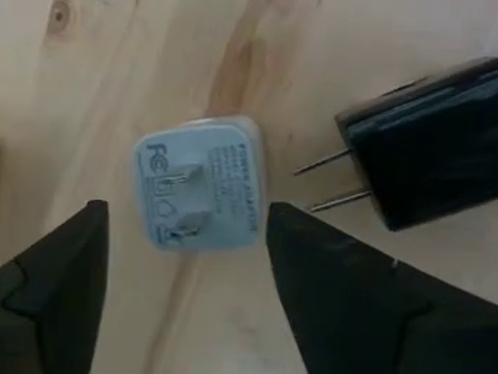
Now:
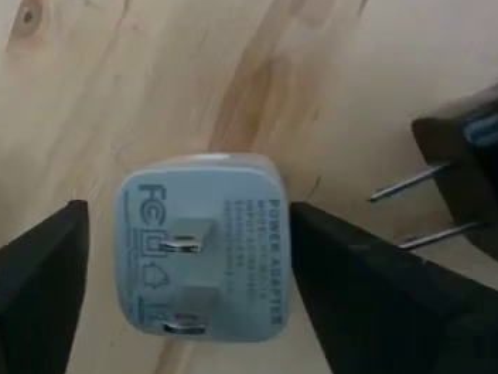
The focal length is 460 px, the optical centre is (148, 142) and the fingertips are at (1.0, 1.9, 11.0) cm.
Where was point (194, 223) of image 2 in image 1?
[188, 167]
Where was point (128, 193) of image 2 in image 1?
[140, 153]
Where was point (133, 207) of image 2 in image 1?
[145, 162]
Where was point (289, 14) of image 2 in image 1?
[264, 5]
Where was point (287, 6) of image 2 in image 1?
out of view
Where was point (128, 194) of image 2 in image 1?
[140, 154]
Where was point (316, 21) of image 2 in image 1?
[285, 10]
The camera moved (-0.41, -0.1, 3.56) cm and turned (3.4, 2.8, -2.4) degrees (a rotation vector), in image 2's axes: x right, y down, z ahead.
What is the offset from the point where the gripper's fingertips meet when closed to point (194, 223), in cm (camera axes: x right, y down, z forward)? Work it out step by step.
In image 1: (188, 167)
Lens distortion: small
Without the rotation = (188, 167) rotated by (-3.4, -2.8, 2.4) degrees = (164, 196)
Disparity in x = 164 - 194 = -30 px
Pixels from centre = 164 - 148 = 16 px
Depth = (focal length * move right - pixels from centre * move ahead) / disparity = (460 * (-0.41) - 16 * 3.56) / (-30) = (-188.6 - 56.96) / (-30) = -245.56 / (-30) = 8.2 cm
Right of the camera = (x - centre x) * depth / focal length = (194 - 148) * 8.2 / 460 = 0.8 cm
Down from the camera = (y - centre y) * depth / focal length = (223 - 142) * 8.2 / 460 = 1.4 cm
From the fingertips = (right, down, depth) - fingertips = (0.8, 1.4, 8.2) - (1.0, 1.9, 11.0) = (-0.2, -0.5, -2.8) cm
Between the fingers? maybe
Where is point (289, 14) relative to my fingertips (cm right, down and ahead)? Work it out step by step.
In image 1: (264, 5)
Lens distortion: small
Without the rotation = (264, 5) rotated by (-3.4, -2.8, 2.4) degrees = (244, 40)
Disparity in x = 244 - 289 = -45 px
Pixels from centre = 244 - 148 = 96 px
Depth = (focal length * move right - pixels from centre * move ahead) / disparity = (460 * (-0.41) - 96 * 3.56) / (-45) = (-188.6 - 341.76) / (-45) = -530.36 / (-45) = 11.8 cm
Right of the camera = (x - centre x) * depth / focal length = (289 - 148) * 11.8 / 460 = 3.6 cm
Down from the camera = (y - centre y) * depth / focal length = (14 - 142) * 11.8 / 460 = -3.3 cm
From the fingertips = (right, down, depth) - fingertips = (3.6, -3.3, 11.8) - (1.0, 1.9, 11.0) = (2.6, -5.2, 0.8) cm
Between the fingers? no
